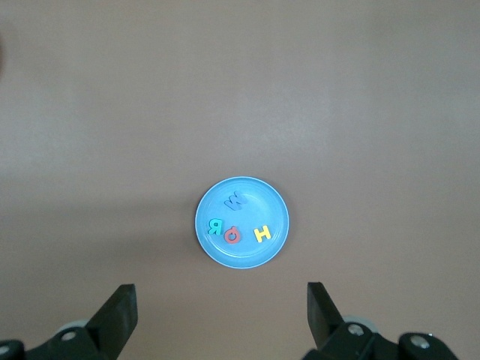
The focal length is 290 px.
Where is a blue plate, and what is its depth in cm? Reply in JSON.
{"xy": [242, 213], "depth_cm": 62.2}
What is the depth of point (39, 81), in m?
0.60
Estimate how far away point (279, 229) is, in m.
0.62
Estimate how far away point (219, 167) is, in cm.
62.1
